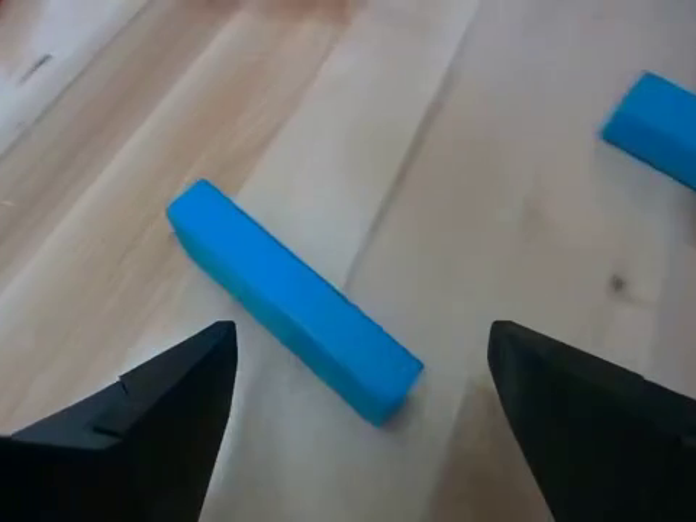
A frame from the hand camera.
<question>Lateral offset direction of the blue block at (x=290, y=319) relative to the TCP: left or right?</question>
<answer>left</answer>
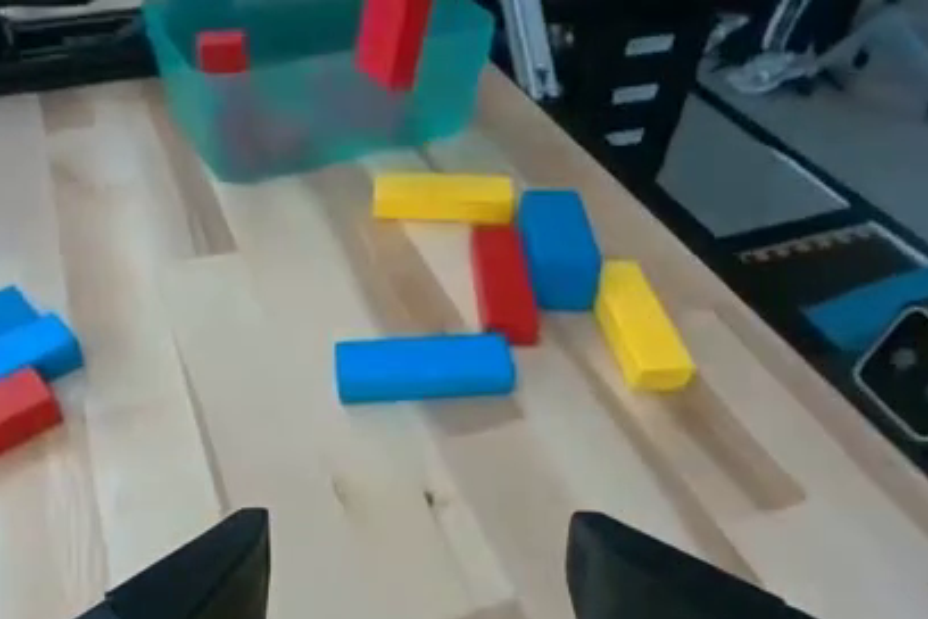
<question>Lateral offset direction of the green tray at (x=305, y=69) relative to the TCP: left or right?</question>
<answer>left</answer>
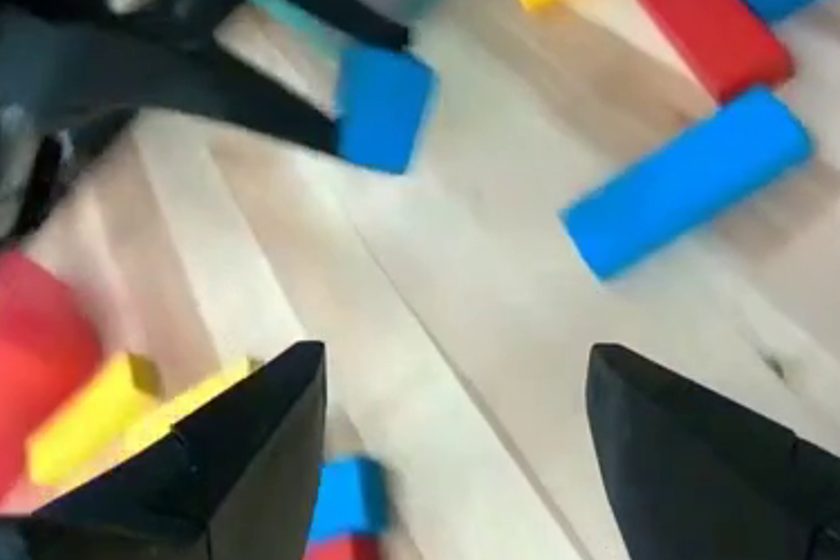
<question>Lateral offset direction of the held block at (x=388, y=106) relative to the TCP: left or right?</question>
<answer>left</answer>
